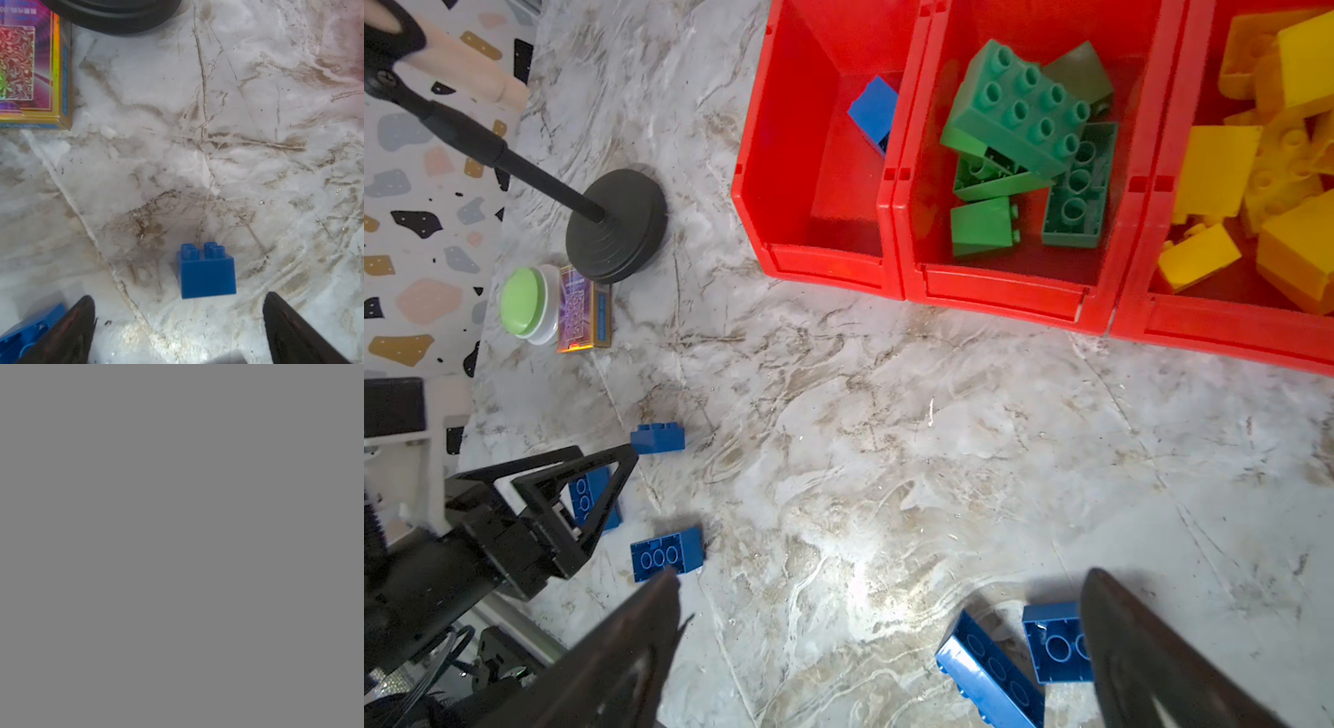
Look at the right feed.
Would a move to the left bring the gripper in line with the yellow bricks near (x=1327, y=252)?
No

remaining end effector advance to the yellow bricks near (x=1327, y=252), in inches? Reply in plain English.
The axial distance from the jaws to the yellow bricks near (x=1327, y=252) is 4.6 inches.

